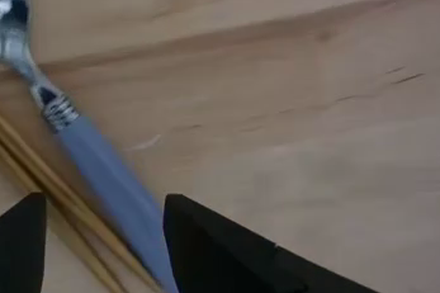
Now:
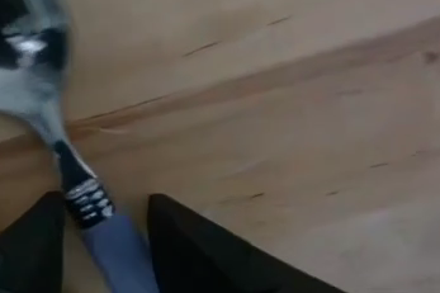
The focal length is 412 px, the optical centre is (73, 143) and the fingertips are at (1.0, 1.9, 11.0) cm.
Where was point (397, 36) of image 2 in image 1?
[299, 19]
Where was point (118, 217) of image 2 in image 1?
[84, 120]
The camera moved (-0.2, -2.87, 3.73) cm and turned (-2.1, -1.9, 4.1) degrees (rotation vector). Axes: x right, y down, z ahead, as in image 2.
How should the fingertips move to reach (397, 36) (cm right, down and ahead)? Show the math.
In image 1: (299, 19)
Lens distortion: small
Without the rotation = (299, 19) rotated by (2.1, 1.9, -4.1) degrees = (310, -17)
Parallax in x = 310 - 397 = -87 px
Pixels from centre = 310 - 73 = 237 px
Depth = (focal length · move right - pixels from centre · move ahead) / parallax = (412 · (-0.2) - 237 · 3.73) / (-87) = (-82.4 - 884.01) / (-87) = -966.41 / (-87) = 11.1 cm
Right of the camera = (x - centre x) · depth / focal length = (397 - 73) · 11.1 / 412 = 8.7 cm
Down from the camera = (y - centre y) · depth / focal length = (36 - 143) · 11.1 / 412 = -2.9 cm
From the fingertips = (right, down, depth) - fingertips = (8.7, -2.9, 11.1) - (1.0, 1.9, 11.0) = (7.7, -4.8, 0.1) cm
Between the fingers? no
